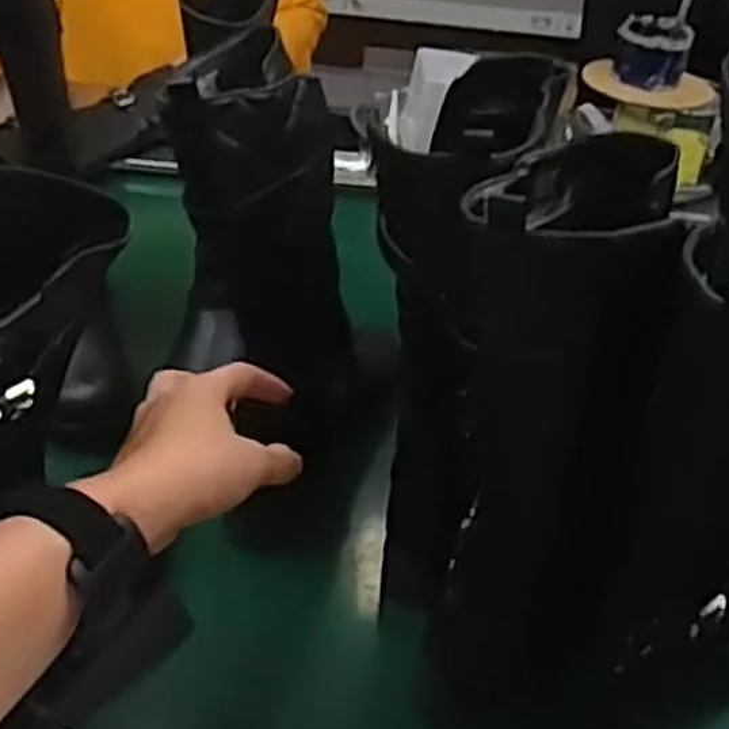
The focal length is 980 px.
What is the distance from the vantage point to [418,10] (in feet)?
7.88

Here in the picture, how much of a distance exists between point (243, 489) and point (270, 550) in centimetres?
34.7

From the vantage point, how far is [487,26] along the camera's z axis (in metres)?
2.38

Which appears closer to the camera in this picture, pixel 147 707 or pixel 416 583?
pixel 416 583

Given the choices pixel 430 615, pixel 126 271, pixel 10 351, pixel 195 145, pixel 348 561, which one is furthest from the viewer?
pixel 126 271

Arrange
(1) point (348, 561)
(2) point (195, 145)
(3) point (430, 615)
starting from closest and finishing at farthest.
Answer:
(2) point (195, 145) → (3) point (430, 615) → (1) point (348, 561)

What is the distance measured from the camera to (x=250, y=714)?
785 millimetres

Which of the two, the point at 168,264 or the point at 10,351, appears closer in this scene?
the point at 10,351

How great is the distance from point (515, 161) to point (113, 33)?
43.78 inches

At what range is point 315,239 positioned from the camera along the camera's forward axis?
642 mm

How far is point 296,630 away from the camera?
782 mm

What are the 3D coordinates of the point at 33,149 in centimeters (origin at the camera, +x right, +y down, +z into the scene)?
(-26.1, -16.9, 76.4)

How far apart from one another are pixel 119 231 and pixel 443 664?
0.34 meters

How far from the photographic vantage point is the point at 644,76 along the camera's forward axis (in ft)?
3.81

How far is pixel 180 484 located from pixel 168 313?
18.72 inches

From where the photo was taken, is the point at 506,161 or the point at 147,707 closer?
the point at 506,161

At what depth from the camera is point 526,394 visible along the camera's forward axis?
50.4cm

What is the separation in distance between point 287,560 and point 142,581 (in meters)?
0.37

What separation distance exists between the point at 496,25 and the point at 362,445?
188.0cm

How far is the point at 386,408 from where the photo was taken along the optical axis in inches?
29.41

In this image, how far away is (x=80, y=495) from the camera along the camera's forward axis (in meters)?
0.40

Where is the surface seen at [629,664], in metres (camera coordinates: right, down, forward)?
(0.147, 0.166, 0.548)

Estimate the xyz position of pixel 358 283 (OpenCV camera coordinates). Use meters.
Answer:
(-0.005, -0.060, 0.721)
